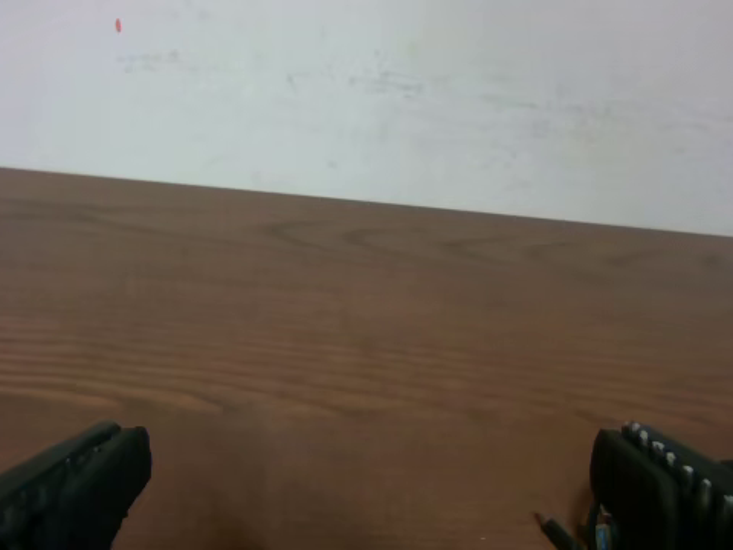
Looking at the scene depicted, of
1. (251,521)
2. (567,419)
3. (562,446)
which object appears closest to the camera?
(251,521)

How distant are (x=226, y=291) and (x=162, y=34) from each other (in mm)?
288

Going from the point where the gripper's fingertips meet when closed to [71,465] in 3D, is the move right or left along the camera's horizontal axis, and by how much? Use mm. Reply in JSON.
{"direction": "left", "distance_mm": 44}

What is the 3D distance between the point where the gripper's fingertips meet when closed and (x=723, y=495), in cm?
5.6

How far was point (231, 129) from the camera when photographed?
22.04 inches

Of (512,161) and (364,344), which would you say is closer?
(364,344)

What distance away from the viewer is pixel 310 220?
0.555 meters

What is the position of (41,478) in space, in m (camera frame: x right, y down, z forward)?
(-0.045, 0.028, 0.069)

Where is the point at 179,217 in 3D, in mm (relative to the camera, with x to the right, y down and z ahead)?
(-196, -60, 523)

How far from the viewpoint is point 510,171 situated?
0.615 m

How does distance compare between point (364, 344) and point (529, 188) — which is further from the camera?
point (529, 188)

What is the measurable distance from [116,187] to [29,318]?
0.804ft

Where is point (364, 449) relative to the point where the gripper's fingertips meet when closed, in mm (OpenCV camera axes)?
(-2, 72, 204)

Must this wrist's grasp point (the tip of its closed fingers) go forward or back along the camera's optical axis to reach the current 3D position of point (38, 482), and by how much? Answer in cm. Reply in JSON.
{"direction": "back", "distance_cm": 2.7}

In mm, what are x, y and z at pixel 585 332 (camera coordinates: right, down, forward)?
(196, 51, 439)

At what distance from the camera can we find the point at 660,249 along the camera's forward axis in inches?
24.42

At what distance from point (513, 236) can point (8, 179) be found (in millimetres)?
575

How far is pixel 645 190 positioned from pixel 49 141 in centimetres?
72.9

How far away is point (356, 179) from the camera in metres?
0.602

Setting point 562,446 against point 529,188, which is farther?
point 529,188

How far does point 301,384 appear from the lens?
0.341m

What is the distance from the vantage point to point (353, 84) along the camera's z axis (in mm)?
544

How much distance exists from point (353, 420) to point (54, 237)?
0.340m

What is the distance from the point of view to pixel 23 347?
0.336m

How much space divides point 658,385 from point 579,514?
0.161m

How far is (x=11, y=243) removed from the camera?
17.34 inches

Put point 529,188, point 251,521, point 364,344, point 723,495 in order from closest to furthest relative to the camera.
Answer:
point 723,495 < point 251,521 < point 364,344 < point 529,188
